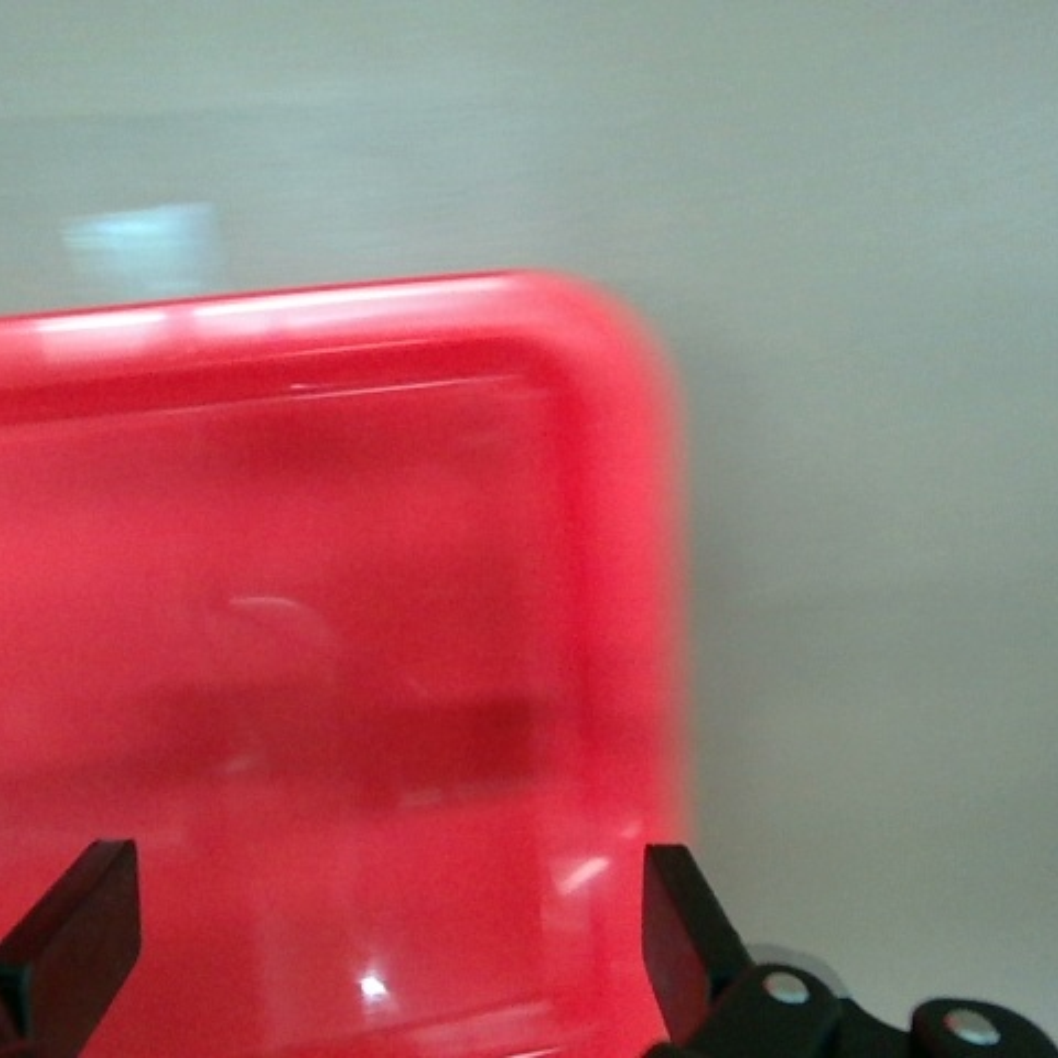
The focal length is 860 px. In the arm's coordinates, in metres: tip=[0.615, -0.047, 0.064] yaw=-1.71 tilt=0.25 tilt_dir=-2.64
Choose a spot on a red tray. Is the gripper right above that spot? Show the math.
Red tray: pixel (276, 589)
Spot straight below the gripper: (370, 702)
Offset right in the image ≈ -0.023 m
Offset up in the image ≈ 0.033 m
Image right, in the arm's axes = (cos(yaw), sin(yaw)) = (cos(-1.71), sin(-1.71)) = (-0.139, -0.990)
Image up, in the arm's axes = (-sin(yaw), cos(yaw)) = (0.990, -0.139)
Move = offset right × image right + offset up × image up = -0.023 × (-0.139, -0.990) + 0.033 × (0.990, -0.139) = (0.036, 0.018) m
New position = tip + move = (0.615, -0.047) + (0.036, 0.018) = (0.651, -0.029) m
Distance to move = √(0.036² + 0.018²) = 0.040 m
Lined up (within 0.02 m)? 0.040 ≥ 0.02, so no
